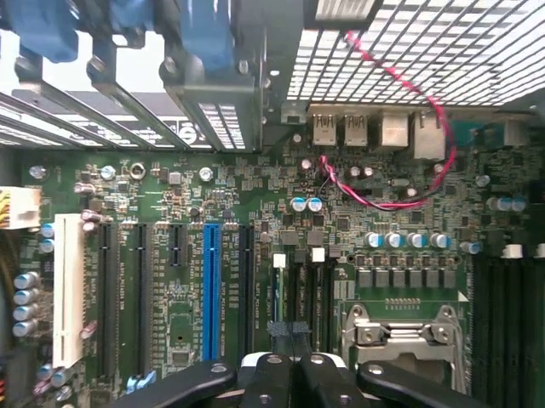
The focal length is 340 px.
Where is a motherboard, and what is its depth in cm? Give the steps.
Position in the image: (201, 250)
Edges: (40, 276), (474, 259)
Apparent span = √((474 − 40)² + (276 − 259)²) = 434 px
True span ≈ 26.7 cm
Depth = focal length × true span ÷ apparent span = 340 × 26.7 ÷ 434 = 20.9 cm
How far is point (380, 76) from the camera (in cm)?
13.6
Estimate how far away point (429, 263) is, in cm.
20.8
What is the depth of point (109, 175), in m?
0.202
